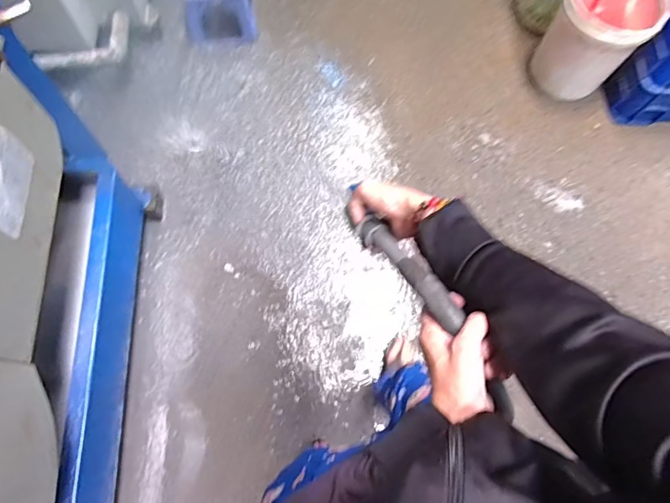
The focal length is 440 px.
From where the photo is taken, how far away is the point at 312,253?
1.48 m

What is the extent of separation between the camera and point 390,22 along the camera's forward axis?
1.93m

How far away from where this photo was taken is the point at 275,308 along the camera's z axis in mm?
1409

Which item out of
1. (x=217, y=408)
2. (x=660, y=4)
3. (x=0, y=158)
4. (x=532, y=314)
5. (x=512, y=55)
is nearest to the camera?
(x=532, y=314)

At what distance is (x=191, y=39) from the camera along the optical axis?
5.623ft

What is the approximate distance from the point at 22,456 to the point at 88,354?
0.38 meters

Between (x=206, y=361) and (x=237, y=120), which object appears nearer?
(x=206, y=361)

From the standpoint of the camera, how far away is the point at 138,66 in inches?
67.73

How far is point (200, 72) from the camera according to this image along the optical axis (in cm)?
168.6

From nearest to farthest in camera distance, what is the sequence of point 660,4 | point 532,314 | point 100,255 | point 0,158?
point 532,314
point 0,158
point 100,255
point 660,4

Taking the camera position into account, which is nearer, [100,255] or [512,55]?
[100,255]

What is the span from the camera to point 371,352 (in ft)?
4.50

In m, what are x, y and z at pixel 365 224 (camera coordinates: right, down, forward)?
(0.036, -0.032, 0.550)

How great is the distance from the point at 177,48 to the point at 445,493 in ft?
6.11

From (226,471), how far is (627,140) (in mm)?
1806

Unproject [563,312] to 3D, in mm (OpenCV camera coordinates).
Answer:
(169, 47, 331)

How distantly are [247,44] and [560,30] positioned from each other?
111.5cm

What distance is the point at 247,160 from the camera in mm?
1582

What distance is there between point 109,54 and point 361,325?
1.30 metres

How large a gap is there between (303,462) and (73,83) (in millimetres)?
1676

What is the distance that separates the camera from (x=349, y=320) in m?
1.41

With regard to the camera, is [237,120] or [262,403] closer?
[262,403]

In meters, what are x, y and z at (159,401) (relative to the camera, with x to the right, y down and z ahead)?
(-0.539, 0.462, 1.292)
